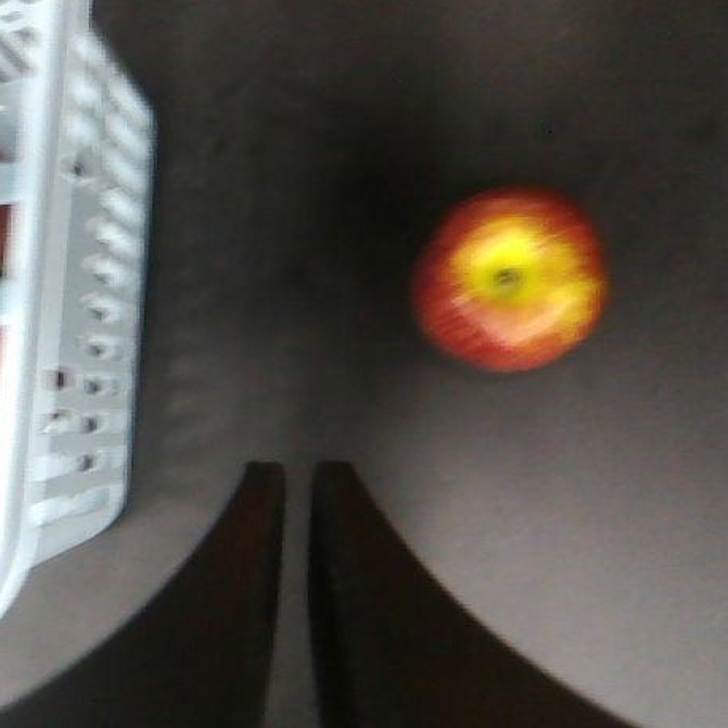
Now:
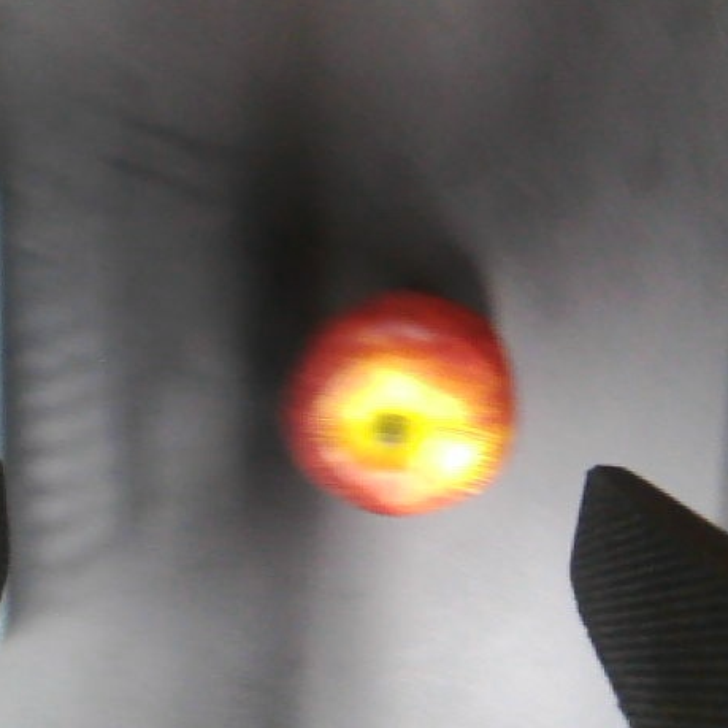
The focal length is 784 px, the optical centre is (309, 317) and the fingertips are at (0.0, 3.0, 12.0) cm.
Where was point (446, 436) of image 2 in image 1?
[556, 282]
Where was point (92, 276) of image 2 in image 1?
[229, 202]
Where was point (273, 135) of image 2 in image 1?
[396, 96]
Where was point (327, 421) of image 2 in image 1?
[457, 271]
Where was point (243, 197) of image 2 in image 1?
[367, 144]
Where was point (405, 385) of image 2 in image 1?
[525, 238]
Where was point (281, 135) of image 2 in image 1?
[403, 96]
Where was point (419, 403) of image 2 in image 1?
[535, 253]
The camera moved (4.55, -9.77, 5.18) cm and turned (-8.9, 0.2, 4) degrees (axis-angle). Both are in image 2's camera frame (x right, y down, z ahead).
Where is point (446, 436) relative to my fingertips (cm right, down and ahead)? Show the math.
Match in image 1: (556, 282)
Lens distortion: small
Without the rotation = (556, 282) rotated by (8.9, -0.2, -4) degrees = (551, 141)
Shift in y = 141 - 436 = -295 px
Pixels from centre = 141 - 317 = -176 px
Depth = (focal length × move down - pixels from centre × move ahead) / shift = (784 × (-9.77) - (-176) × 5.18) / (-295) = (-7659.68 - (-911.68)) / (-295) = -6748 / (-295) = 22.9 cm
Right of the camera = (x - centre x) × depth / focal length = (446 - 309) × 22.9 / 784 = 4.0 cm
Down from the camera = (y - centre y) × depth / focal length = (436 - 317) × 22.9 / 784 = 3.5 cm
Offset = (right, down, depth) - fingertips = (4.0, 3.5, 22.9) - (0.0, 3.0, 12.0) = (4.0, 0.5, 10.9) cm
Would closing now pinch that exact spot? no
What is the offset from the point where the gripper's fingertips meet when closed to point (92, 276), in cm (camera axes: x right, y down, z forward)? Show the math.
Match in image 1: (229, 202)
Lens distortion: small
Without the rotation = (229, 202) rotated by (8.9, -0.2, -4) degrees = (211, 80)
Shift in y = 80 - 276 = -196 px
Pixels from centre = 80 - 317 = -237 px
Depth = (focal length × move down - pixels from centre × move ahead) / shift = (784 × (-9.77) - (-237) × 5.18) / (-196) = (-7659.68 - (-1227.66)) / (-196) = -6432.02 / (-196) = 32.8 cm
Right of the camera = (x - centre x) × depth / focal length = (92 - 309) × 32.8 / 784 = -9.1 cm
Down from the camera = (y - centre y) × depth / focal length = (276 - 317) × 32.8 / 784 = -1.7 cm
Offset = (right, down, depth) - fingertips = (-9.1, -1.7, 32.8) - (0.0, 3.0, 12.0) = (-9.1, -4.7, 20.8) cm
Would closing now pinch that exact spot? no
